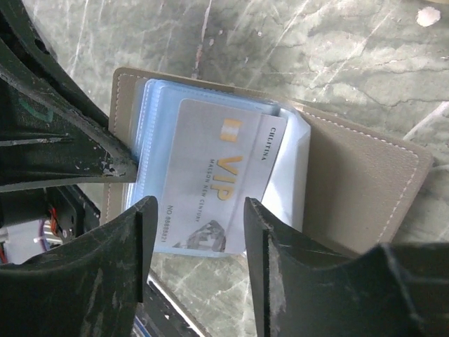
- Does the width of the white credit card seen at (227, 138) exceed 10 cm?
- no
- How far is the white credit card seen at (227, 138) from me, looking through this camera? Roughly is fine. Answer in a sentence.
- The z-distance from the camera to the white credit card seen at (227, 138) is 15 cm.
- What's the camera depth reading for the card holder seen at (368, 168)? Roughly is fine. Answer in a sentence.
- The card holder seen at (368, 168) lies at roughly 13 cm from the camera.
